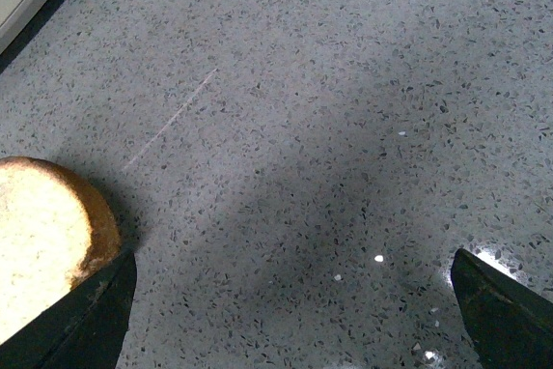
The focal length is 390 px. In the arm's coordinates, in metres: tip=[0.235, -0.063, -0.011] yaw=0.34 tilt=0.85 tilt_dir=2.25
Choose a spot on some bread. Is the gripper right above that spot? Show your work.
Bread: pixel (38, 231)
Spot straight below the gripper: (331, 266)
Error right in the image ≈ -0.131 m
Error up in the image ≈ 0.013 m
Image right, in the arm's axes = (cos(yaw), sin(yaw)) = (cos(0.34), sin(0.34)) = (0.943, 0.333)
Image up, in the arm's axes = (-sin(yaw), cos(yaw)) = (-0.333, 0.943)
Move = error right × image right + error up × image up = -0.131 × (0.943, 0.333) + 0.013 × (-0.333, 0.943) = (-0.128, -0.031) m
Target = tip + move = (0.235, -0.063) + (-0.128, -0.031) = (0.107, -0.094) m
Length of the move = √((-0.128)² + (-0.031)²) = 0.132 m
Lined up (within 0.02 m)? 0.132 ≥ 0.02, so no
